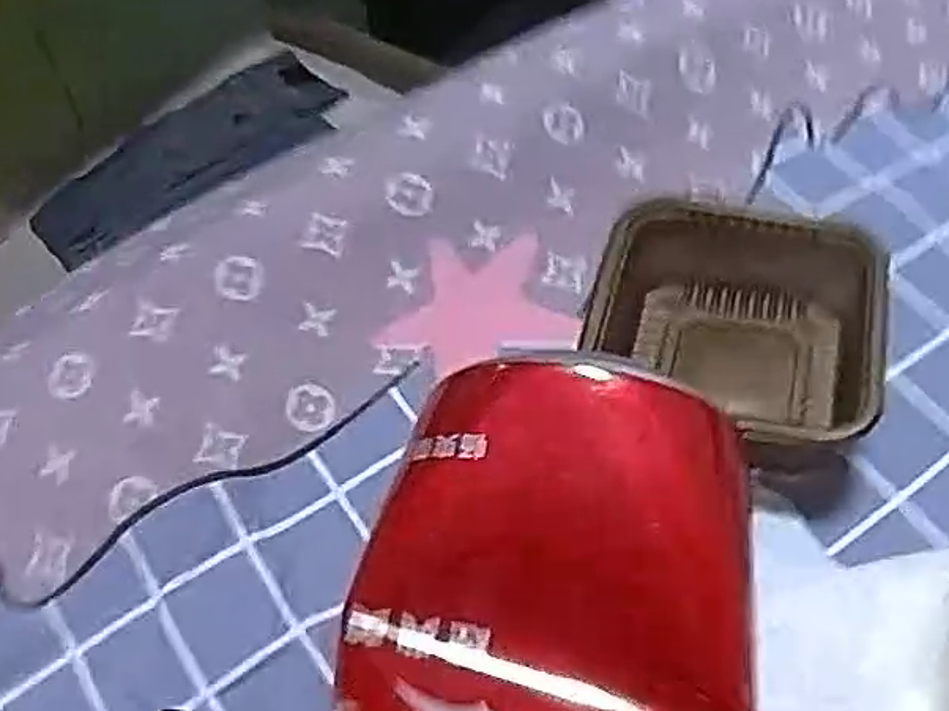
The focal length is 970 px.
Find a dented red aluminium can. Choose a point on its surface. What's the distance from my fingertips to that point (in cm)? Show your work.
Where the fingertips would meet: pixel (610, 708), depth ≈ 13.1 cm
Dented red aluminium can: pixel (546, 636), depth ≈ 15.3 cm
Forward = object depth - fingertip depth = 15.3 - 13.1 = 2.2 cm
Right of the fingertips ≈ -1.0 cm
Down from the fingertips ≈ -0.6 cm
Distance = √(forward² + right² + down²) = √(2.2² + (-1.0)² + (-0.6)²) = 2.5 cm
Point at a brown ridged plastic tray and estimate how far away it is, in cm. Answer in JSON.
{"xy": [757, 308], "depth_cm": 25.3}
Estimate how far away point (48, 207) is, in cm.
132.7
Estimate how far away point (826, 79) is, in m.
0.301
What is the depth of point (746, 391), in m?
0.241
